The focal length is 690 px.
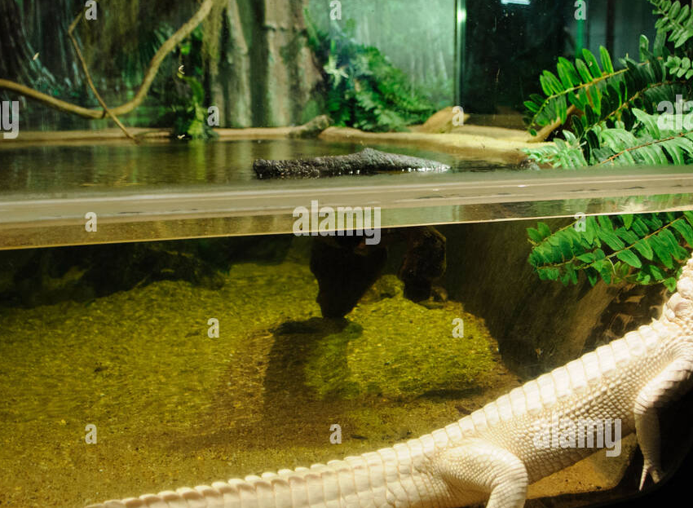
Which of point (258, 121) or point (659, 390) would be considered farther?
point (258, 121)

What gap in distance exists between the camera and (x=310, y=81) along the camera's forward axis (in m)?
5.25

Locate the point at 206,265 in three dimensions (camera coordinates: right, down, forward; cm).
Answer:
(-22, 2, 107)

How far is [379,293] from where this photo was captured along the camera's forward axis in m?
1.20

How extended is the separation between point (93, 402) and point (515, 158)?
7.23 feet

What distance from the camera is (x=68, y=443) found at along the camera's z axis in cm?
109

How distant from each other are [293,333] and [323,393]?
0.39ft

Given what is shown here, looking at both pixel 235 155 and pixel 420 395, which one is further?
pixel 235 155

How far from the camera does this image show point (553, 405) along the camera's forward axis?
1374 millimetres

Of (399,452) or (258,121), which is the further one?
(258,121)

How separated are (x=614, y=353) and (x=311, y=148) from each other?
251 cm

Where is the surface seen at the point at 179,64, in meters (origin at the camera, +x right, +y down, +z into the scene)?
(-1.23, -1.39, 5.09)

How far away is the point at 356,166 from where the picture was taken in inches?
93.0

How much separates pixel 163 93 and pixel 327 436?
172 inches

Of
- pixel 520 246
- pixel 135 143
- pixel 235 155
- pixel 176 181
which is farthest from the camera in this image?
pixel 135 143

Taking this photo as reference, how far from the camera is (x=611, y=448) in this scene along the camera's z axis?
138 centimetres

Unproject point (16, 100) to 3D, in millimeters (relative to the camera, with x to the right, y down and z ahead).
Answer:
(-2413, -1121, 5029)

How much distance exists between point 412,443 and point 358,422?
125 millimetres

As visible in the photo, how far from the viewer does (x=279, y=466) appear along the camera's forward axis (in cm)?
119

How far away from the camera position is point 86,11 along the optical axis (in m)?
5.14

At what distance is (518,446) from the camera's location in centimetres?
133

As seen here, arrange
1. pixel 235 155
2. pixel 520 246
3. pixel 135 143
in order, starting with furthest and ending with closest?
pixel 135 143 > pixel 235 155 > pixel 520 246

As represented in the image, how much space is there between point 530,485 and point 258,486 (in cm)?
51
